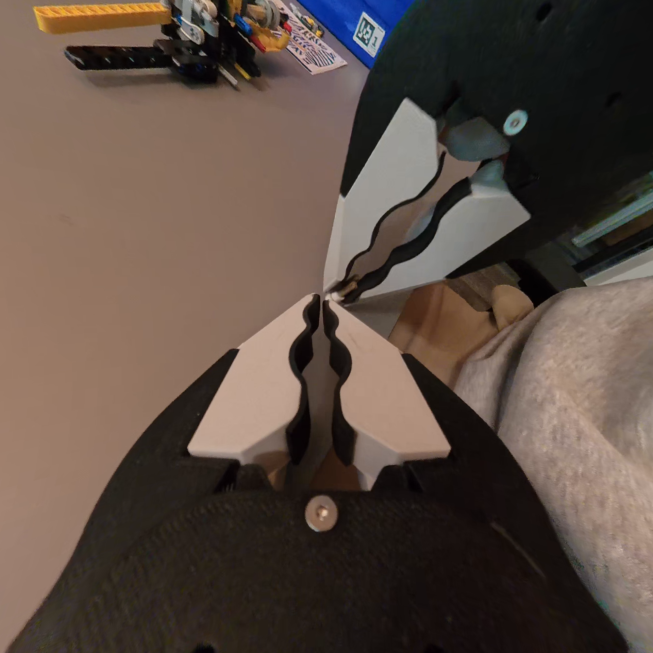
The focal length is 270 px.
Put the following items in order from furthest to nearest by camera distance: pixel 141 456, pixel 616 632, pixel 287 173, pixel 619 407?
pixel 287 173
pixel 619 407
pixel 141 456
pixel 616 632

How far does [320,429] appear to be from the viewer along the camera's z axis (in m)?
0.145

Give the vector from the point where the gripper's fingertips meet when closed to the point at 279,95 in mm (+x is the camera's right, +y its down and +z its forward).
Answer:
(-47, -215, 118)

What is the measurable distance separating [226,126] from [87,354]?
0.650 ft

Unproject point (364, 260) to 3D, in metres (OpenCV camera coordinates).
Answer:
(0.030, -0.053, 0.219)

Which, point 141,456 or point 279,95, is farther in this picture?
point 279,95

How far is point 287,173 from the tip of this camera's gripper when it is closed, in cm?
13.7

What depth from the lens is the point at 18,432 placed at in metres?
0.095

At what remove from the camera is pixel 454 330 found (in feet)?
0.908

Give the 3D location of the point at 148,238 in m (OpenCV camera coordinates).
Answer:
(-0.096, -0.047, 0.147)

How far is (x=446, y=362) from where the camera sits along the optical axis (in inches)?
9.94

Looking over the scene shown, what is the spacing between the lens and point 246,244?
0.577ft

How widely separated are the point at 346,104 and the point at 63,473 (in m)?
0.414

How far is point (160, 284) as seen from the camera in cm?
14.0

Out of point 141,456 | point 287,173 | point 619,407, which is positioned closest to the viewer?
point 141,456

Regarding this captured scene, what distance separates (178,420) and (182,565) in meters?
0.035

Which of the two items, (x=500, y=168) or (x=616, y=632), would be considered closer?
(x=616, y=632)

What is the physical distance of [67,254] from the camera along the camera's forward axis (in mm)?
126

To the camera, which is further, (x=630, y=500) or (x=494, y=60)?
(x=630, y=500)

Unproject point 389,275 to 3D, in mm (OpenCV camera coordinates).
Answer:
(32, -26, 140)

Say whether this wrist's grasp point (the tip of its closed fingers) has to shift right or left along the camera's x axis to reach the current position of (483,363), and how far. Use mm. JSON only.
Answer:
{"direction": "right", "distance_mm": 120}

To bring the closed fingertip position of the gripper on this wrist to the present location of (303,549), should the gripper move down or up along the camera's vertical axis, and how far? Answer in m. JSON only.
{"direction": "down", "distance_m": 0.052}

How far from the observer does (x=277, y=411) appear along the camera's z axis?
0.074 metres

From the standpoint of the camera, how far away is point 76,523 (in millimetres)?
93

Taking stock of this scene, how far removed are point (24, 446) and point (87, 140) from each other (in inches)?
6.38

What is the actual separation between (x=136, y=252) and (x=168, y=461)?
0.122 meters

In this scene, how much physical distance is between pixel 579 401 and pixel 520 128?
0.467 ft
